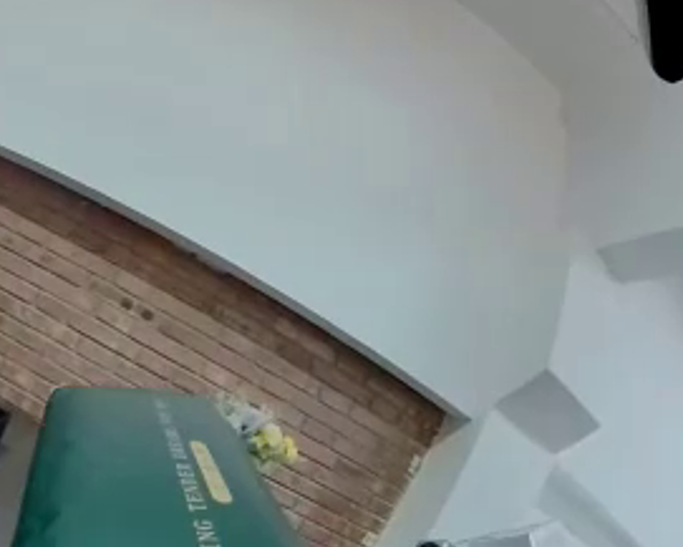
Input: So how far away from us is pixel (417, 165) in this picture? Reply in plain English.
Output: Pixel (417, 165) lies at roughly 126.0 cm from the camera.
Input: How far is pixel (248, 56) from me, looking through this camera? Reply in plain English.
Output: The distance from the camera to pixel (248, 56) is 111.1 cm.
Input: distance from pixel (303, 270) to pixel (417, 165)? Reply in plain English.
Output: The distance of pixel (303, 270) from pixel (417, 165) is about 51.7 cm.
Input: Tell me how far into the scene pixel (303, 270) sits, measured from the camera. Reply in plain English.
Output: The z-distance from the camera to pixel (303, 270) is 102.2 cm.
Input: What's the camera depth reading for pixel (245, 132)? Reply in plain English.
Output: The camera sees pixel (245, 132) at a depth of 104.2 cm.
